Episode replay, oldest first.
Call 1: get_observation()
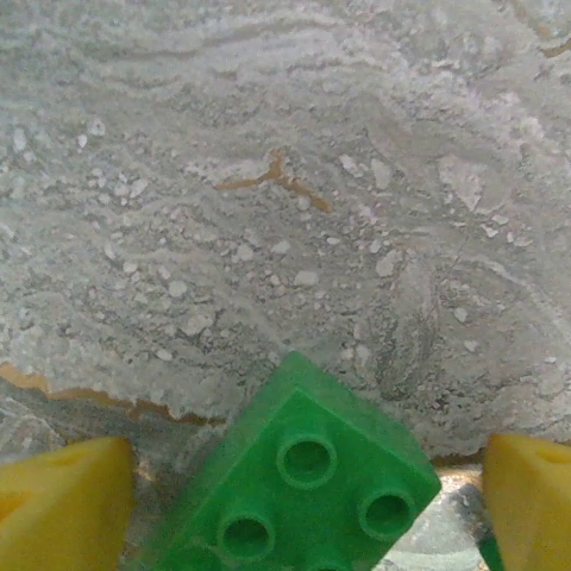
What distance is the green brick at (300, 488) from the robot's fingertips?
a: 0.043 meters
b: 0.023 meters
b
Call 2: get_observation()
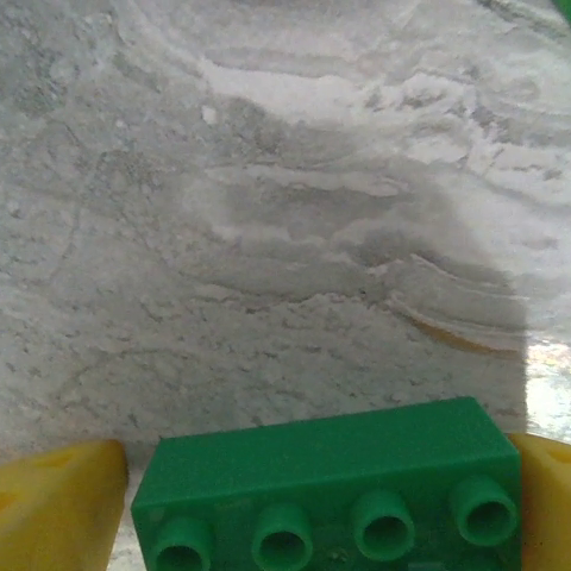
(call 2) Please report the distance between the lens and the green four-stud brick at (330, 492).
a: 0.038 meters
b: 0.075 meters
b
